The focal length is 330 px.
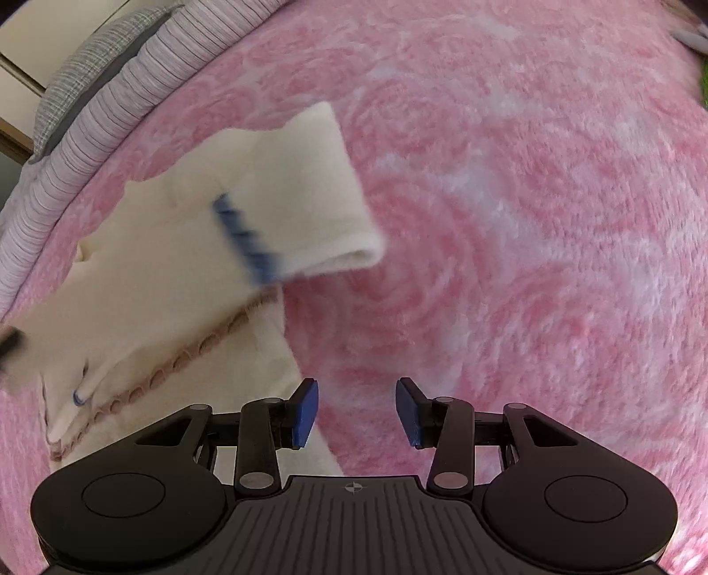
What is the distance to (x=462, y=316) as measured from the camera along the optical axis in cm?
16.7

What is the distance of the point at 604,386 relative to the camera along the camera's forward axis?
0.12m

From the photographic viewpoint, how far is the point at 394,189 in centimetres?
20.7

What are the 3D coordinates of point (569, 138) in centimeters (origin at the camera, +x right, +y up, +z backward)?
(15.1, 11.7, -16.7)

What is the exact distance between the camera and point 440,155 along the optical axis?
0.662ft

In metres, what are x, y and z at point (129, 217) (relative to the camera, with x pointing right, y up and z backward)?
(-0.269, 0.109, -0.320)

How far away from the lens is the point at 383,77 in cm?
24.6

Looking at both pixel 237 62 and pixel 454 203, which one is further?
pixel 237 62

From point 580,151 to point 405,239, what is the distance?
5.51 inches

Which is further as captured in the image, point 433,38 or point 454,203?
point 433,38

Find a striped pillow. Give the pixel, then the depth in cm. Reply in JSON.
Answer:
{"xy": [111, 111], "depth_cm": 36.2}

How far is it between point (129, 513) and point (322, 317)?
16.4 centimetres

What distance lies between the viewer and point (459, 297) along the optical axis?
0.559 ft

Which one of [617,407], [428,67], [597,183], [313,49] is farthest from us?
[313,49]

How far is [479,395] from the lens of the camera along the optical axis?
15.2cm

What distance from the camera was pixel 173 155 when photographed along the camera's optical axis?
0.33 meters

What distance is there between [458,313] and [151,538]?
0.16m

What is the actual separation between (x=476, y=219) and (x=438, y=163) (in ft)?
0.17

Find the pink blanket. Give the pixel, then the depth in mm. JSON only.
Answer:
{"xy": [509, 199], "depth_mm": 174}
